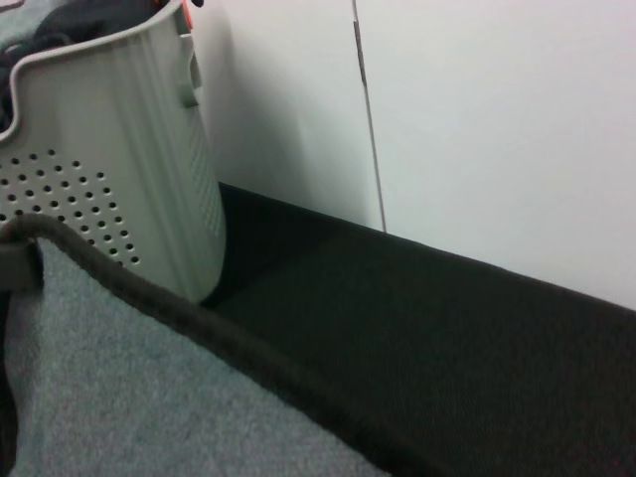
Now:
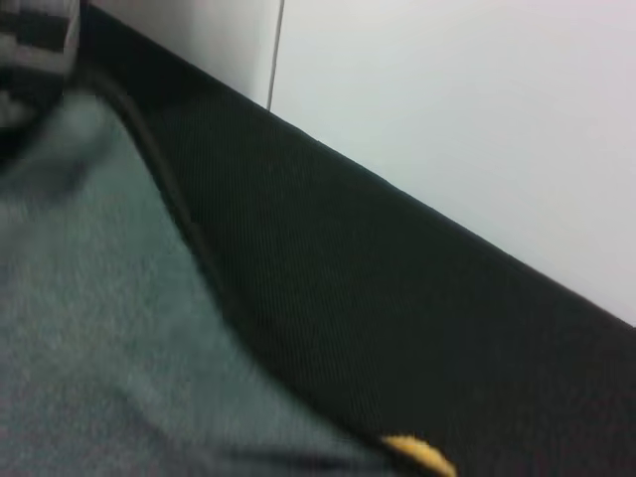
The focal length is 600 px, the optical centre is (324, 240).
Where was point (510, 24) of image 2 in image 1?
[566, 118]
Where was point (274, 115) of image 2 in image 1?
[390, 235]
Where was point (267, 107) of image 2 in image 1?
[383, 230]
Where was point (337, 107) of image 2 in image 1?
[440, 217]
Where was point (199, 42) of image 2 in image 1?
[315, 192]
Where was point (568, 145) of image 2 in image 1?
out of view
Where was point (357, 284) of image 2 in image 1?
[495, 374]
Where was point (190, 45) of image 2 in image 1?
[309, 196]
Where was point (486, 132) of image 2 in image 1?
[577, 210]
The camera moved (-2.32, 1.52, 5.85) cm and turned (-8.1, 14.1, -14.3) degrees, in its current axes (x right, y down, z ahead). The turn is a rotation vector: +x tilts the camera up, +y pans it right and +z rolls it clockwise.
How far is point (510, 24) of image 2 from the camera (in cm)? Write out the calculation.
In image 1: (566, 118)
Lens distortion: small
Without the rotation = (566, 118) rotated by (8.1, -14.1, 14.3) degrees = (444, 83)
Shift in x = 444 - 510 = -66 px
Pixels from centre = 444 - 324 = 120 px
Depth = (focal length * move right - pixels from centre * move ahead) / shift = (600 * (-2.32) - 120 * 5.85) / (-66) = (-1392 - 702) / (-66) = -2094 / (-66) = 31.7 cm
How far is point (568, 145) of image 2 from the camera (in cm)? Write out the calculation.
In image 1: out of view, so can't triangulate
Depth by eye ≈ 32.0 cm
